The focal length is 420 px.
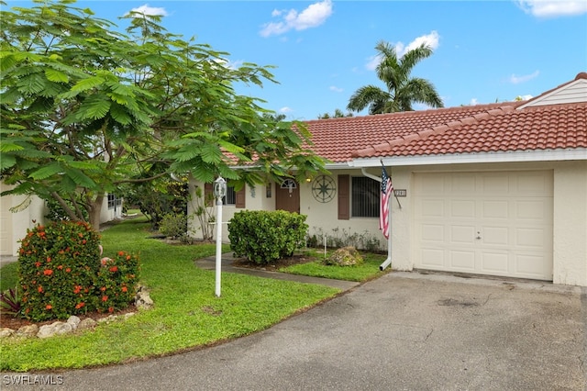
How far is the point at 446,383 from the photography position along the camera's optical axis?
13.4 ft

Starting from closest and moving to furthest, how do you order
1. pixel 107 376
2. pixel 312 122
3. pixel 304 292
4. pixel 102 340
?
pixel 107 376
pixel 102 340
pixel 304 292
pixel 312 122

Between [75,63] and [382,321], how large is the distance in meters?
6.13

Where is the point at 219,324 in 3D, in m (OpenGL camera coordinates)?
(-1.03, -1.79, -5.77)

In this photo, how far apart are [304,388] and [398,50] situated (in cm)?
2825

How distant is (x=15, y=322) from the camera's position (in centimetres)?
586

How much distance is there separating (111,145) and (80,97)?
3.53 meters

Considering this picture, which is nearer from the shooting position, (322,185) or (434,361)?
(434,361)

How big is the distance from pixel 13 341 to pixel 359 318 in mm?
4577

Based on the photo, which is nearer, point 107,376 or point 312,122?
point 107,376

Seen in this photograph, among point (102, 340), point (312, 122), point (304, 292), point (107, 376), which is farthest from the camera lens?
point (312, 122)

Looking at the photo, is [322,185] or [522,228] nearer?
[522,228]

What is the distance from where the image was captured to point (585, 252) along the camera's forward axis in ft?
26.0

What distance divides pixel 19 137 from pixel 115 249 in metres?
8.38

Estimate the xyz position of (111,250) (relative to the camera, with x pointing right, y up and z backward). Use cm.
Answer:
(-575, -172, -1312)

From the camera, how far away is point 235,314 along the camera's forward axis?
6230 mm

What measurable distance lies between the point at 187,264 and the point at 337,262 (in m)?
3.82

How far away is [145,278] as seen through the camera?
873 centimetres

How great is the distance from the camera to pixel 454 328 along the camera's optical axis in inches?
226

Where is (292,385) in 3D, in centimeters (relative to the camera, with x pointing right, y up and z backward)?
(-1, -186, -405)

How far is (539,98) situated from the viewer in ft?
34.1

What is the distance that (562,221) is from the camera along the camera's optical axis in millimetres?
8062

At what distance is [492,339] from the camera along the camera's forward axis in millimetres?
5289
